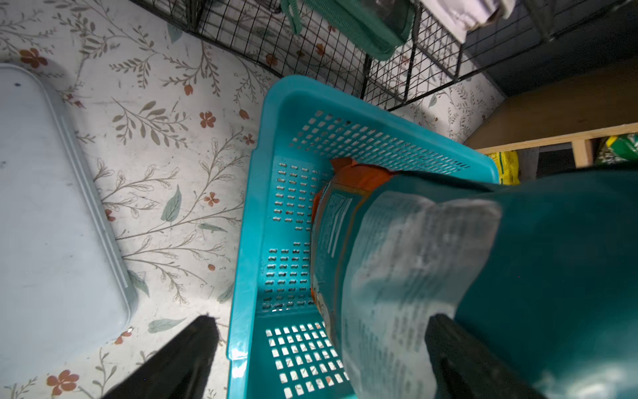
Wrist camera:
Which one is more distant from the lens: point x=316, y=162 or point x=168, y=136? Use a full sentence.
Depth comparison of point x=316, y=162 and point x=168, y=136: the farther is point x=316, y=162.
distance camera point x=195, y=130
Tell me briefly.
The camera's distance to point x=195, y=130 comes out to 23.5 cm.
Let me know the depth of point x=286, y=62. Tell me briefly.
Along the camera's viewing axis, point x=286, y=62 is 28.0 cm out.
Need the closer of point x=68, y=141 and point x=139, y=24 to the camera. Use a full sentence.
When point x=68, y=141 and point x=139, y=24 are compared by distance to the camera, the closer is point x=68, y=141.
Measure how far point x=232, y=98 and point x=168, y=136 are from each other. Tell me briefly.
The distance of point x=232, y=98 from point x=168, y=136 is about 7.7 cm.
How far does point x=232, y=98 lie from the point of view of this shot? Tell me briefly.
The camera's distance to point x=232, y=98 comes out to 25.2 cm.
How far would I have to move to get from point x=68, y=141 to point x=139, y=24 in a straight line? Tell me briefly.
The Euclidean distance from point x=68, y=141 to point x=139, y=24 measures 12.2 cm.
